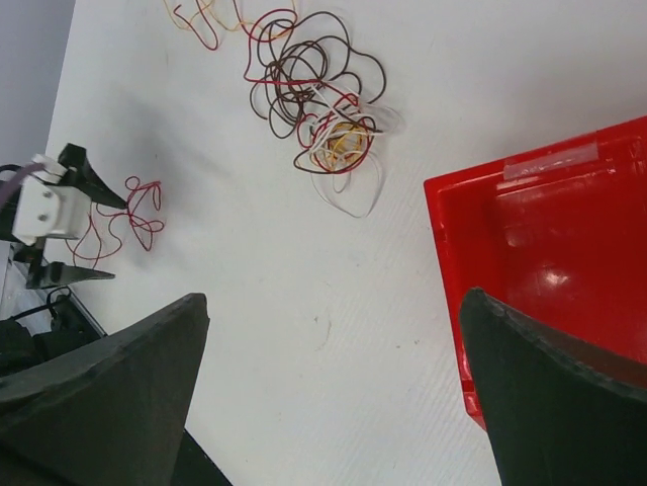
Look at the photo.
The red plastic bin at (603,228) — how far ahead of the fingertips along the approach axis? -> 0.104 meters
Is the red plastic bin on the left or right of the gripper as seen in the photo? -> right
